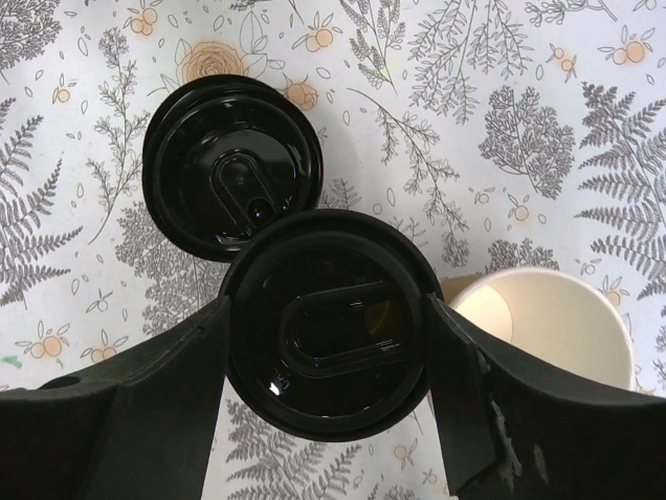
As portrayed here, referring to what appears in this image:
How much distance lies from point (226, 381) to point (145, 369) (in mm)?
189

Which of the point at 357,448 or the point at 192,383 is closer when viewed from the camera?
the point at 192,383

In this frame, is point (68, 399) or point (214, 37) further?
point (214, 37)

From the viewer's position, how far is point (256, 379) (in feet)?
0.477

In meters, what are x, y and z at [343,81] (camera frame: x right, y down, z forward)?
(0.007, -0.104, 0.253)

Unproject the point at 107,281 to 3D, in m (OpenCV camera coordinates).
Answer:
(-0.142, 0.020, 0.256)

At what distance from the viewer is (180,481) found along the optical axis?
0.315ft

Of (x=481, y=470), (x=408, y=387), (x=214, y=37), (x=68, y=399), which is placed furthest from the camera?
(x=214, y=37)

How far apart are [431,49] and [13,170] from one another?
0.270 m

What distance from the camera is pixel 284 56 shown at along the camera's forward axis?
252mm

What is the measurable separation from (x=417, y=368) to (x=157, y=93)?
0.732 ft

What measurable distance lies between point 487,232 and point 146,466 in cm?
23.0

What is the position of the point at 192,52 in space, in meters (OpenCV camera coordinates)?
(-0.086, -0.121, 0.251)

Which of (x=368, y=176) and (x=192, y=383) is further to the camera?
(x=368, y=176)

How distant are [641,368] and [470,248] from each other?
0.137 meters

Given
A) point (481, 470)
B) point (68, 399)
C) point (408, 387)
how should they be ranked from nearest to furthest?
point (68, 399) < point (481, 470) < point (408, 387)

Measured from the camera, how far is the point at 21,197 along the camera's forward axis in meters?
0.253

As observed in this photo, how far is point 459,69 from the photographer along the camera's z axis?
0.833 feet

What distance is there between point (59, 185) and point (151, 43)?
10.4 centimetres

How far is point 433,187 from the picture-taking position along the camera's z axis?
25.6 cm

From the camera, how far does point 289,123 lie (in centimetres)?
21.0

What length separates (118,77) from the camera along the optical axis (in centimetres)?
25.1

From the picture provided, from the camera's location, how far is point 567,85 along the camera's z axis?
255 millimetres
